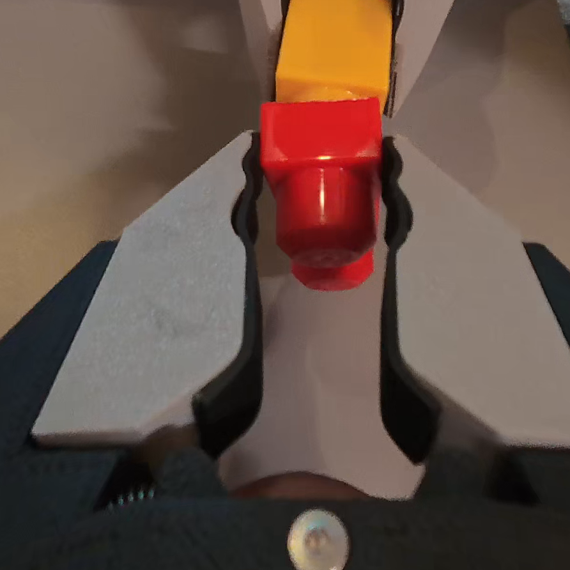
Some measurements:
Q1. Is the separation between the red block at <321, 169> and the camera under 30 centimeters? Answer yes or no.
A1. Yes.

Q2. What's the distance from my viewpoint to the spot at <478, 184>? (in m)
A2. 0.234

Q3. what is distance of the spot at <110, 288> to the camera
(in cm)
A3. 8.8

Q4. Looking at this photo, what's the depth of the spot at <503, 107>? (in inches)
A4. 9.9

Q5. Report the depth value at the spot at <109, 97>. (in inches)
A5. 8.5

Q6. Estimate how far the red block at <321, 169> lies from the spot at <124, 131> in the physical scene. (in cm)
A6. 12.0

